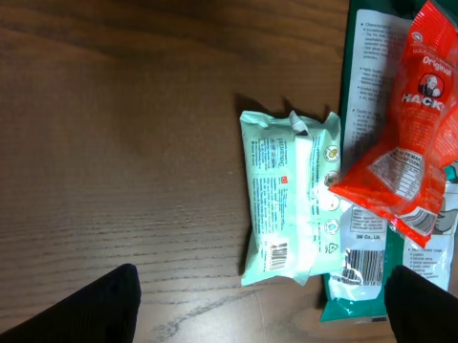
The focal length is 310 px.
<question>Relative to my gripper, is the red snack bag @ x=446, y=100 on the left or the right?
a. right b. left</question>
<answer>a.</answer>
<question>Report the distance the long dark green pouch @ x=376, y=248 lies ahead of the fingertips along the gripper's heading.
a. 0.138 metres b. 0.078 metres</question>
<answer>a.</answer>
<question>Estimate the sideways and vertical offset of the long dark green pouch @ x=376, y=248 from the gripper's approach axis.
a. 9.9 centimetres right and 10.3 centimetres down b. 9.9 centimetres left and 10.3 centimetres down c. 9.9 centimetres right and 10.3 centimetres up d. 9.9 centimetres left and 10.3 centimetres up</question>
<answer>a.</answer>
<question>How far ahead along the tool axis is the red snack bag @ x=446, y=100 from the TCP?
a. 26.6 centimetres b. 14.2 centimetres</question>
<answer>b.</answer>
